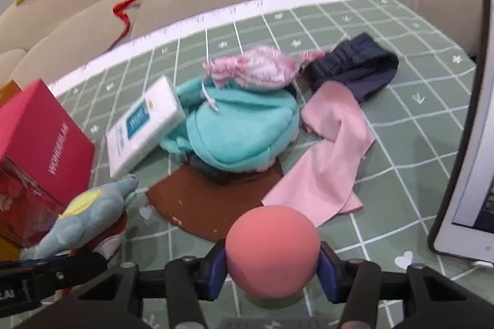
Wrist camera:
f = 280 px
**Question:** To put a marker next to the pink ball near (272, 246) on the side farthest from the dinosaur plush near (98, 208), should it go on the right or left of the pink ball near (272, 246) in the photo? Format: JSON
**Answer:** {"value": "right"}

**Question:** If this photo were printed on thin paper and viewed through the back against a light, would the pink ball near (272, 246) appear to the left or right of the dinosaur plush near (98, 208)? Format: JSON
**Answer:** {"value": "left"}

